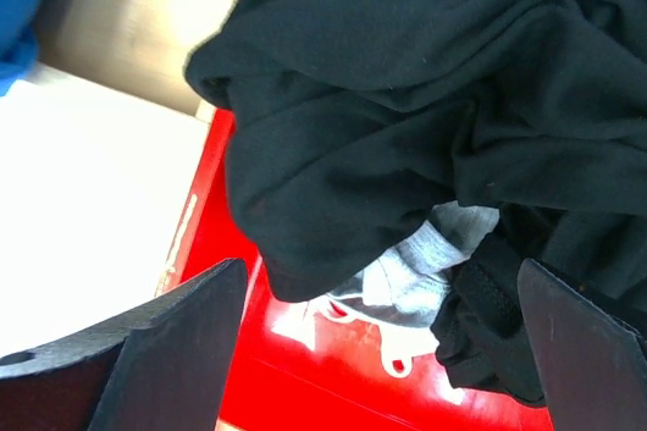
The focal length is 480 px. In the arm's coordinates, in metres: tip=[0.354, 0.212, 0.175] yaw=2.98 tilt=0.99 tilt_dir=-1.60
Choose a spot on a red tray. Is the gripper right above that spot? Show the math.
Red tray: at (313, 392)
Going straight down, the gripper lands at: (416, 267)
Gap right in the picture ≈ -0.079 m
Gap up in the picture ≈ -0.080 m
Picture right, in the arm's axes = (cos(yaw), sin(yaw)) = (cos(2.98), sin(2.98)) = (-0.987, 0.161)
Picture up, in the arm's axes = (-sin(yaw), cos(yaw)) = (-0.161, -0.987)
Move = gap right * picture right + gap up * picture up = -0.079 * (-0.987, 0.161) + (-0.080) * (-0.161, -0.987) = (0.091, 0.066) m
Goal = tip + move = (0.354, 0.212) + (0.091, 0.066) = (0.445, 0.278) m
Length of the move = sqrt(0.091^2 + 0.066^2) = 0.112 m
Lined up (within 0.02 m)? 0.112 >= 0.02, so no
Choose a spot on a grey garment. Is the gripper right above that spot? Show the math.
Grey garment: at (402, 288)
Going straight down, the gripper lands at: (416, 267)
Gap right in the picture ≈ -0.008 m
Gap up in the picture ≈ -0.010 m
Picture right, in the arm's axes = (cos(yaw), sin(yaw)) = (cos(2.98), sin(2.98)) = (-0.987, 0.161)
Picture up, in the arm's axes = (-sin(yaw), cos(yaw)) = (-0.161, -0.987)
Move = gap right * picture right + gap up * picture up = -0.008 * (-0.987, 0.161) + (-0.010) * (-0.161, -0.987) = (0.010, 0.009) m
Goal = tip + move = (0.354, 0.212) + (0.010, 0.009) = (0.364, 0.221) m
Length of the move = sqrt(0.010^2 + 0.009^2) = 0.013 m
Lined up (within 0.02 m)? 0.013 < 0.02, so yes
